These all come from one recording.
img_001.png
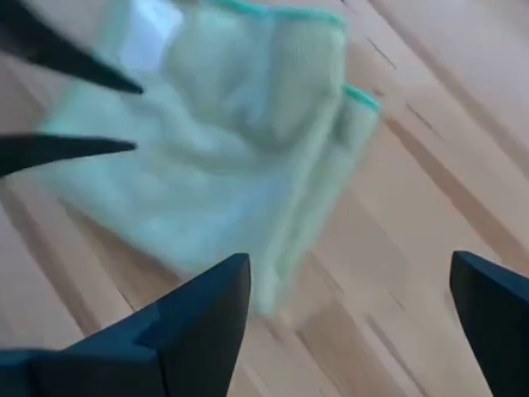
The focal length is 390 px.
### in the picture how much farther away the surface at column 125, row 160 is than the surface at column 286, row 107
About 41 millimeters further away.

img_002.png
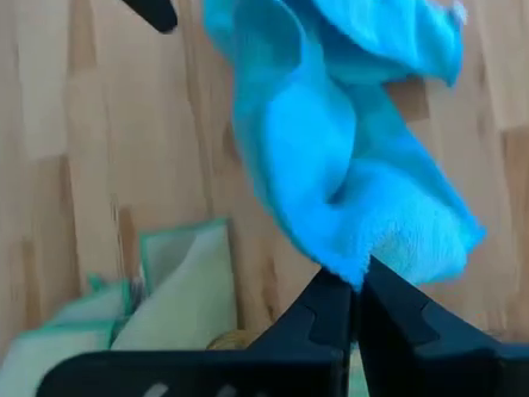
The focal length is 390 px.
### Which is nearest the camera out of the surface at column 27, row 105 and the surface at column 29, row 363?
That would be the surface at column 29, row 363.

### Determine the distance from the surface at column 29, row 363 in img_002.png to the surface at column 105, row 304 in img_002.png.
It comes to 59 millimeters.

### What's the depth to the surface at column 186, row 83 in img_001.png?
Approximately 287 millimeters.

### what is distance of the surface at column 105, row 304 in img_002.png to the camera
Looks like 320 millimeters.

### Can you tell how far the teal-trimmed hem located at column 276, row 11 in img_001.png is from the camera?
Close to 267 millimeters.

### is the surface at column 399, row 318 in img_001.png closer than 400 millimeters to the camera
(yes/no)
yes

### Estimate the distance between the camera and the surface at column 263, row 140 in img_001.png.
Estimated at 267 millimeters.

